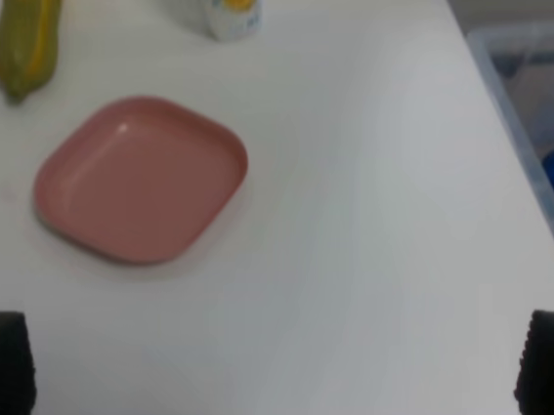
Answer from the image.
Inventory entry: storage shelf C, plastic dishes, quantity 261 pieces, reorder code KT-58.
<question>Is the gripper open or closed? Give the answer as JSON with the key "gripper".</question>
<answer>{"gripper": "open"}</answer>
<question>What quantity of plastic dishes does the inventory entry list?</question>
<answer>The entry lists 261 pieces.</answer>
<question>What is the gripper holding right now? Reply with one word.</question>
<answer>Nothing</answer>
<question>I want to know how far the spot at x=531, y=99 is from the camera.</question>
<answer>64 cm</answer>
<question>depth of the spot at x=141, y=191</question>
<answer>44 cm</answer>
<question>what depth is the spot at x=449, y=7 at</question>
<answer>57 cm</answer>
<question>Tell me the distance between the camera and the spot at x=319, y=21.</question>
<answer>55 cm</answer>
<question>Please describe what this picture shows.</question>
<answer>A blurry view of a white table with a pinkish-red square dish with rounded corners, part of a long yellow-green object and part of a white item at the top, a clear-looking container beside the table on the right, and dark gripper fingers at the lower edges.</answer>
